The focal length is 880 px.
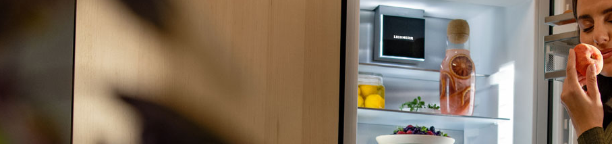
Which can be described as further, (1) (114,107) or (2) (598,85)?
(1) (114,107)

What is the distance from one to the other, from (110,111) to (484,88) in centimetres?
127

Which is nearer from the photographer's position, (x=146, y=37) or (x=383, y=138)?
(x=146, y=37)

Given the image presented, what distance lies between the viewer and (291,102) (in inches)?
93.2

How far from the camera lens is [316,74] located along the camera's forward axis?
93.9 inches

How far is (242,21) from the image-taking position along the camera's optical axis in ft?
7.72

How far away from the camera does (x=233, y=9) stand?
7.72 ft

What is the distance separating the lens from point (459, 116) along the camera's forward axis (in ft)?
8.83

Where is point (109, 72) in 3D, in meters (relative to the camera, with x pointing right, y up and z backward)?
(-0.48, 0.00, -2.28)

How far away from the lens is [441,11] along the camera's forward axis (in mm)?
2918

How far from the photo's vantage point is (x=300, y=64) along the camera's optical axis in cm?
238

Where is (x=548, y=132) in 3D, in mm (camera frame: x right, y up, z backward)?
(738, -185, -2627)

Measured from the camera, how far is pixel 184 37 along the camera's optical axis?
91.5 inches

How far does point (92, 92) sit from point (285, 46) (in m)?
0.50

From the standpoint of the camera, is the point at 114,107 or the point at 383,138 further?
the point at 383,138

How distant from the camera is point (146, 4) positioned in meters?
2.33

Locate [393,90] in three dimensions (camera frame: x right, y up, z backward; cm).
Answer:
(30, -6, -300)

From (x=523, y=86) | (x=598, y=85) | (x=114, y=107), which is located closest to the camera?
(x=598, y=85)

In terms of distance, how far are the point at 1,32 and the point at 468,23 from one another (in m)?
1.49

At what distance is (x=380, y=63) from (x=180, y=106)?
31.8 inches

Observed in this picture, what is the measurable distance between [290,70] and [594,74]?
1.13 m

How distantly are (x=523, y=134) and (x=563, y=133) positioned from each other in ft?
0.58

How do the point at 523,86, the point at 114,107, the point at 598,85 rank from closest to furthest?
the point at 598,85 → the point at 114,107 → the point at 523,86
